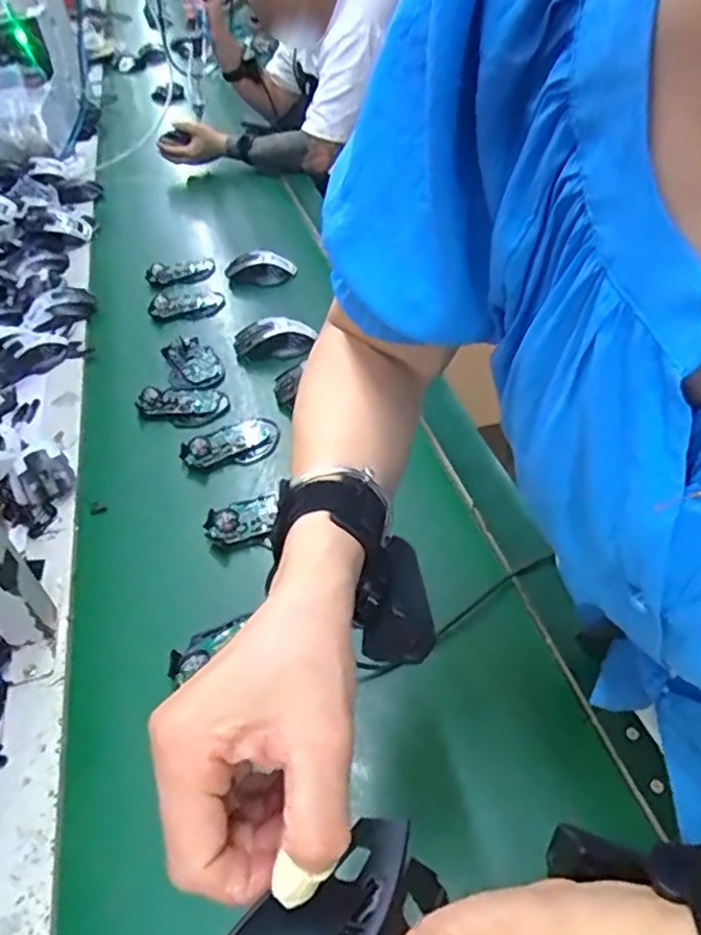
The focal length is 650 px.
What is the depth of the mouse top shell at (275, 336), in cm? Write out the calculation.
Edge pixels: (234, 340), (317, 336)
Physical size ≈ 11.5 cm
Apparent size = sqrt((317 - 234)^2 + (340 - 336)^2) = 83 px
Depth = focal length * physical size / apparent size = 650 * 11.5 / 83 = 90.1 cm
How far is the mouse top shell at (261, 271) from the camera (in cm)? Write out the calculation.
Edge pixels: (225, 270), (297, 270)
Physical size ≈ 11.9 cm
Apparent size = 297 - 225 = 72 px
Depth = focal length * physical size / apparent size = 650 * 11.9 / 72 = 107.4 cm
